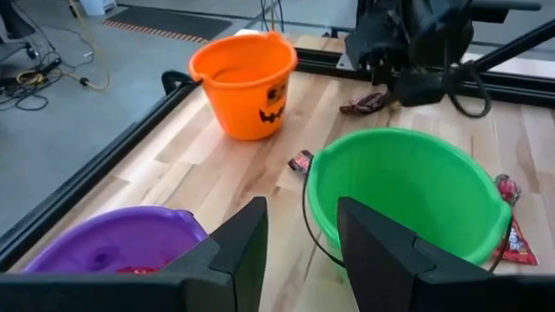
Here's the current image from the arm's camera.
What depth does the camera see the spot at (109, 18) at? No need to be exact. Roughly 3389 mm
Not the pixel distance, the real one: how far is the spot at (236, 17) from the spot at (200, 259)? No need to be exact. Roughly 3432 mm
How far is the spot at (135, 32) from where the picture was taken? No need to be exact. Roughly 3077 mm
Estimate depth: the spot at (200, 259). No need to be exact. Roughly 63 mm
